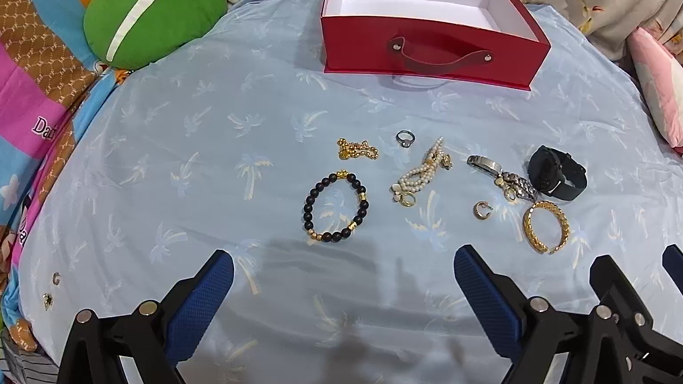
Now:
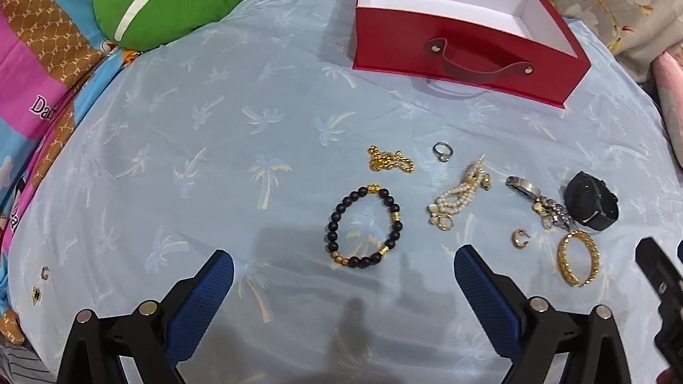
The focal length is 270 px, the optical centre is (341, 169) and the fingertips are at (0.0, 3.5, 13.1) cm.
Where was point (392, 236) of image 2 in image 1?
[359, 213]
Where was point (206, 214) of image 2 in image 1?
[201, 208]
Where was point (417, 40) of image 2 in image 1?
[380, 41]
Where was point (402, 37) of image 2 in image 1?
[365, 40]
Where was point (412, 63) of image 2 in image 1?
[377, 62]
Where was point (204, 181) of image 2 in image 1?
[198, 180]
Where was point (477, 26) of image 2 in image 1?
[433, 22]
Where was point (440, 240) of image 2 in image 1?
[404, 215]
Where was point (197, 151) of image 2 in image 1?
[190, 155]
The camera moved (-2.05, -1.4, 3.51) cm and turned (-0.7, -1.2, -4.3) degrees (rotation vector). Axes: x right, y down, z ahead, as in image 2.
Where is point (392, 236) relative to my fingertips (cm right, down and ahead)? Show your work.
In image 1: (359, 213)
Lens distortion: small
Without the rotation = (359, 213) rotated by (0.7, 1.2, 4.3) degrees = (361, 211)
Shift in x = 361 − 392 = -31 px
Pixels from centre = 361 − 341 = 20 px
Depth = (focal length × move right − pixels from centre × move ahead) / shift = (270 × (-2.05) − 20 × 3.51) / (-31) = (-553.5 − 70.2) / (-31) = -623.7 / (-31) = 20.1 cm
Right of the camera ≈ 3.9 cm
Down from the camera ≈ 5.1 cm
Offset = (right, down, depth) − fingertips = (3.9, 5.1, 20.1) − (0.0, 3.5, 13.1) = (3.9, 1.6, 7.0) cm
Is that point where the fingertips would close? no
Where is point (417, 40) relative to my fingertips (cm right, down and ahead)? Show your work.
In image 1: (380, 41)
Lens distortion: too large to triangulate
Depth by eye ≈ 27.9 cm
Right of the camera ≈ 8.9 cm
Down from the camera ≈ -15.1 cm
Offset = (right, down, depth) − fingertips = (8.9, -15.1, 27.9) − (0.0, 3.5, 13.1) = (8.9, -18.6, 14.8) cm
Is that point where the fingertips would close? no
